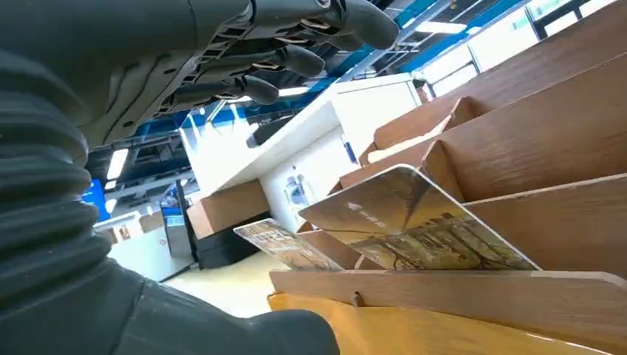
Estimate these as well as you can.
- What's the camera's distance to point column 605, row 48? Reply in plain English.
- Roughly 14.9 centimetres from the viewpoint.
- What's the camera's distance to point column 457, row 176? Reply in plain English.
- Roughly 19.2 centimetres from the viewpoint.
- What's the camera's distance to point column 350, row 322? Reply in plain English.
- Roughly 15.3 centimetres from the viewpoint.
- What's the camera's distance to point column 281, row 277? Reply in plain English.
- Roughly 20.6 centimetres from the viewpoint.
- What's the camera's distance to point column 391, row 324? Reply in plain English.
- Roughly 12.9 centimetres from the viewpoint.
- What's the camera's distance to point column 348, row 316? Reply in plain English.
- Roughly 15.4 centimetres from the viewpoint.
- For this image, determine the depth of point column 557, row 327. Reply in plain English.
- Depth: 7.8 centimetres.
